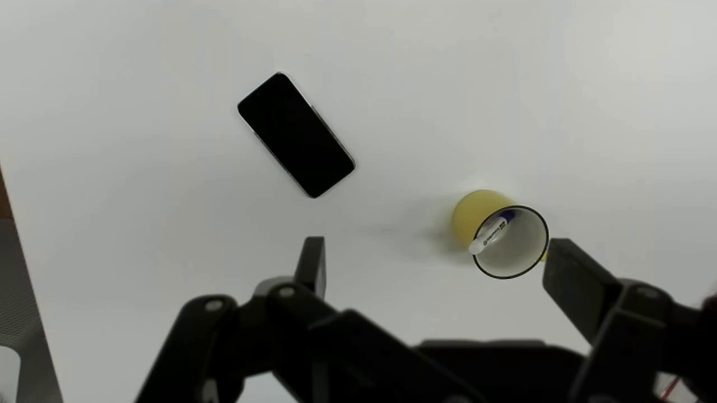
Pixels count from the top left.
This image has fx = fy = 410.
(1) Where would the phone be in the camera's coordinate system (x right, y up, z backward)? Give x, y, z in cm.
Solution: (-8.4, 9.0, -49.0)
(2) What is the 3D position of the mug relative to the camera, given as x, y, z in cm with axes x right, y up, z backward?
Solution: (19.5, -6.7, -53.0)
